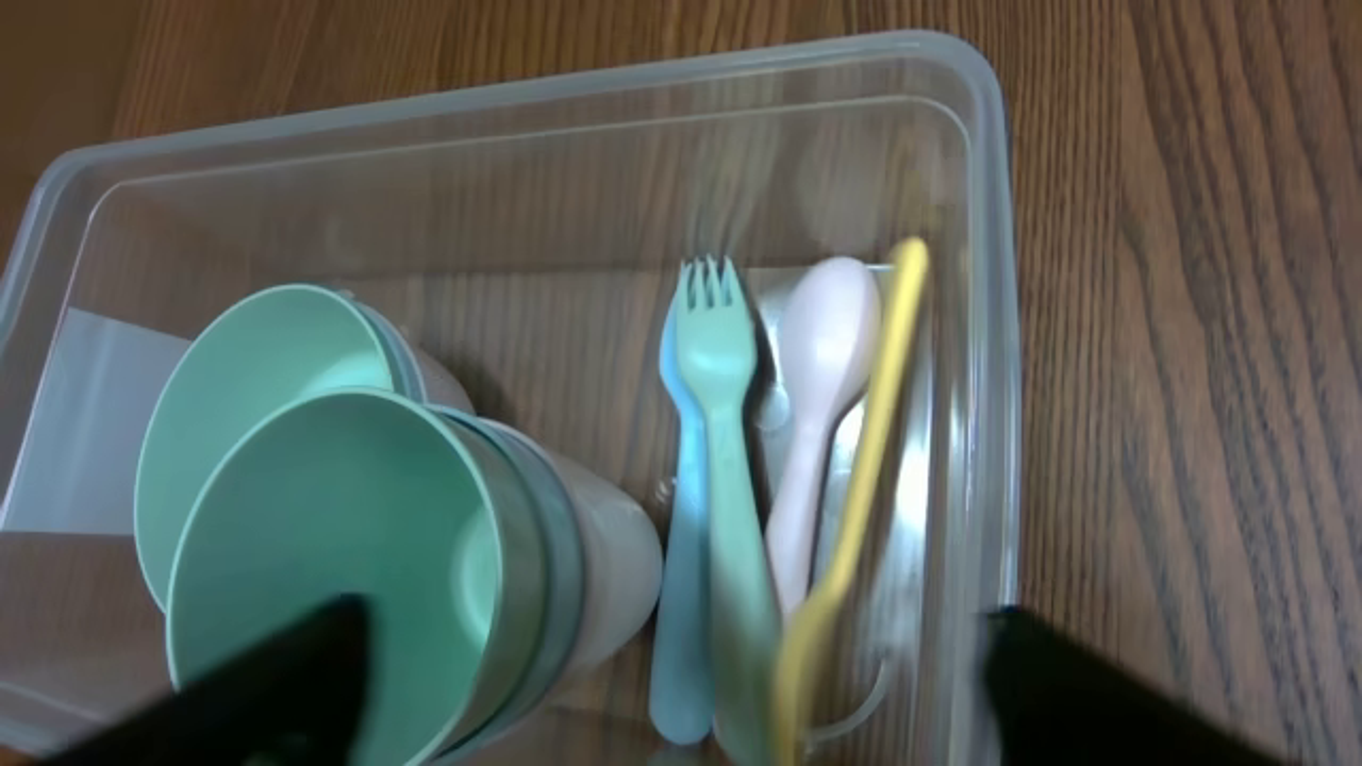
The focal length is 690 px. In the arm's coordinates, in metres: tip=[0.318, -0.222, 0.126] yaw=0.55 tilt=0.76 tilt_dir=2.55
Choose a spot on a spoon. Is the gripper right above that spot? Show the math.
Spoon: at (831, 320)
Going straight down, the gripper lands at: (829, 583)
Offset right in the picture ≈ 0.004 m
Offset up in the picture ≈ 0.081 m
Picture right, in the arm's axes = (cos(yaw), sin(yaw)) = (cos(0.55), sin(0.55)) = (0.853, 0.523)
Picture up, in the arm's axes = (-sin(yaw), cos(yaw)) = (-0.523, 0.853)
Move = offset right * picture right + offset up * picture up = 0.004 * (0.853, 0.523) + 0.081 * (-0.523, 0.853) = (-0.039, 0.071) m
Target = tip + move = (0.318, -0.222) + (-0.039, 0.071) = (0.279, -0.151) m
Distance to move = sqrt((-0.039)^2 + 0.071^2) = 0.081 m
Lined up (within 0.02 m)? 0.081 >= 0.02, so no
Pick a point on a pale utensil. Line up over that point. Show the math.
Pale utensil: at (801, 658)
Going straight down, the gripper lands at: (829, 583)
Offset right in the picture ≈ -0.008 m
Offset up in the picture ≈ -0.020 m
Picture right, in the arm's axes = (cos(yaw), sin(yaw)) = (cos(0.55), sin(0.55)) = (0.853, 0.523)
Picture up, in the arm's axes = (-sin(yaw), cos(yaw)) = (-0.523, 0.853)
Move = offset right * picture right + offset up * picture up = -0.008 * (0.853, 0.523) + (-0.020) * (-0.523, 0.853) = (0.004, -0.021) m
Target = tip + move = (0.318, -0.222) + (0.004, -0.021) = (0.322, -0.243) m
Distance to move = sqrt(0.004^2 + (-0.021)^2) = 0.021 m
Already lined up (within 0.02 m)? 0.021 >= 0.02, so no
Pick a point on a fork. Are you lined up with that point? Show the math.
Fork: at (716, 337)
Going straight down, the gripper lands at: (829, 583)
Offset right in the picture ≈ -0.034 m
Offset up in the picture ≈ 0.078 m
Picture right, in the arm's axes = (cos(yaw), sin(yaw)) = (cos(0.55), sin(0.55)) = (0.853, 0.523)
Picture up, in the arm's axes = (-sin(yaw), cos(yaw)) = (-0.523, 0.853)
Move = offset right * picture right + offset up * picture up = -0.034 * (0.853, 0.523) + 0.078 * (-0.523, 0.853) = (-0.070, 0.049) m
Target = tip + move = (0.318, -0.222) + (-0.070, 0.049) = (0.248, -0.173) m
Distance to move = sqrt((-0.070)^2 + 0.049^2) = 0.085 m
Lined up (within 0.02 m)? 0.085 >= 0.02, so no
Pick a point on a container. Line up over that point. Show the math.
Container: at (503, 209)
Going straight down, the gripper lands at: (829, 583)
Offset right in the picture ≈ -0.098 m
Offset up in the picture ≈ 0.121 m
Picture right, in the arm's axes = (cos(yaw), sin(yaw)) = (cos(0.55), sin(0.55)) = (0.853, 0.523)
Picture up, in the arm's axes = (-sin(yaw), cos(yaw)) = (-0.523, 0.853)
Move = offset right * picture right + offset up * picture up = -0.098 * (0.853, 0.523) + 0.121 * (-0.523, 0.853) = (-0.147, 0.052) m
Target = tip + move = (0.318, -0.222) + (-0.147, 0.052) = (0.171, -0.170) m
Distance to move = sqrt((-0.147)^2 + 0.052^2) = 0.156 m
Already lined up (within 0.02 m)? 0.156 >= 0.02, so no
